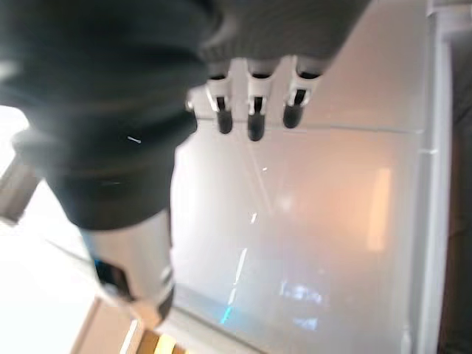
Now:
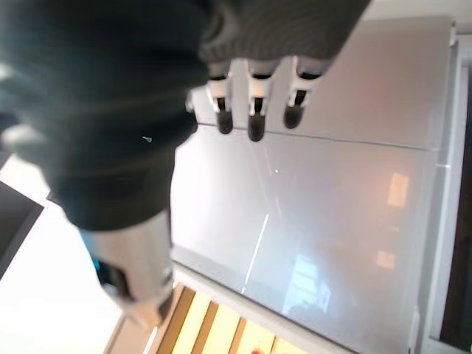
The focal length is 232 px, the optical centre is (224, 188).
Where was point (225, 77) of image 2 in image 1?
on the gripper
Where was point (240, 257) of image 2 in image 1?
[199, 272]
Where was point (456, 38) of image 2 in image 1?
[434, 10]
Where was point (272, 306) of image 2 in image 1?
[235, 331]
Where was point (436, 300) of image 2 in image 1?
[430, 316]
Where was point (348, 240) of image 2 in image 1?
[322, 244]
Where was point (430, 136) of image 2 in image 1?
[412, 118]
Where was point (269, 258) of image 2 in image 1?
[232, 271]
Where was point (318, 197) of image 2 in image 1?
[287, 195]
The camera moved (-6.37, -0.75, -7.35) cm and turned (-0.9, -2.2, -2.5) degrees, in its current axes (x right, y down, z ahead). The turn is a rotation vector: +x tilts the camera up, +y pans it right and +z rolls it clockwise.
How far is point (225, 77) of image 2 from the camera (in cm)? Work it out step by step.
In image 1: it moves with the camera, so can't triangulate
Estimated depth ≈ 14.3 cm
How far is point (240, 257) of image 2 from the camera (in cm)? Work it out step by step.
In image 1: (199, 272)
Lens distortion: small
Without the rotation = (199, 272) rotated by (0.9, 2.2, 2.5) degrees = (205, 267)
Disparity in x = 205 - 240 = -35 px
Pixels from centre = 205 - 224 = -19 px
Depth = (focal length * move right - pixels from centre * move ahead) / disparity = (232 * (-6.37) - (-19) * (-7.35)) / (-35) = (-1477.84 - 139.65) / (-35) = -1617.49 / (-35) = 46.2 cm
